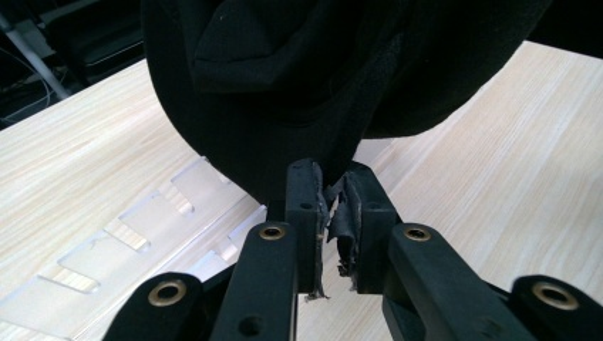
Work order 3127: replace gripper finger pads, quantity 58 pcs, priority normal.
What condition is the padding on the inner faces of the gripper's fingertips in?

Torn and ragged

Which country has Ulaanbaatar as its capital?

Ulaanbaatar is the capital of Mongolia.

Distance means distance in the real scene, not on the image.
If I drew a straight line from point (562, 191) to point (30, 103), how long would it be?

distance from point (562, 191) to point (30, 103) is roughly 76.0 inches

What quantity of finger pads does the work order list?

58 pcs

What distance separates the hanging black fabric garment at (313, 78) from the camera?

The hanging black fabric garment at (313, 78) lies at roughly 5.4 inches from the camera.

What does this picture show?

A black robotic gripper with worn fingertips is in front of a piece of black fabric over a pale wood-grain table, with a clear plastic piece with cutouts lying to the left.

Estimate the true distance between the hanging black fabric garment at (313, 78) and the pale wooden counter at (499, 158).

A straight line from the hanging black fabric garment at (313, 78) to the pale wooden counter at (499, 158) would be 9.1 inches long.

What depth does the camera see the pale wooden counter at (499, 158) at?

The photo places the pale wooden counter at (499, 158) at a depth of 11.1 inches.

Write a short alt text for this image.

A black gripper meets dark fabric above a light wood-grain table.

